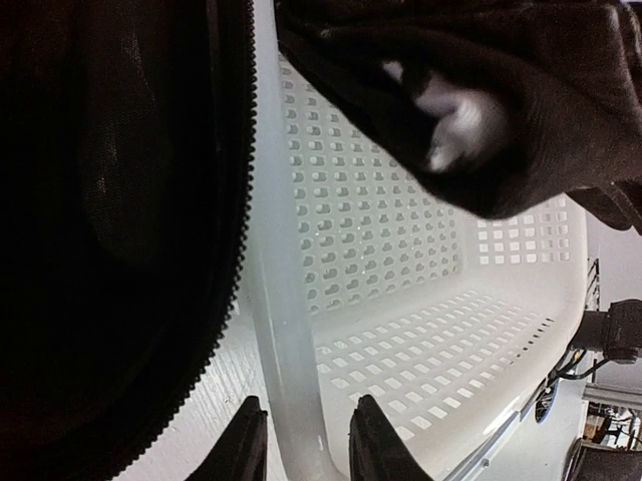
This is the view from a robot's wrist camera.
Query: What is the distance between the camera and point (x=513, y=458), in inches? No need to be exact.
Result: 13 inches
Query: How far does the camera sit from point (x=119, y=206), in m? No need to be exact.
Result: 0.08 metres
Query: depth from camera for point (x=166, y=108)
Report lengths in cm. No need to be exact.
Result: 7 centimetres
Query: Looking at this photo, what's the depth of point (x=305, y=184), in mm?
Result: 192 millimetres
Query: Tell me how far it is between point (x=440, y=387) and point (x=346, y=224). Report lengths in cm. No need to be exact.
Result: 11 centimetres
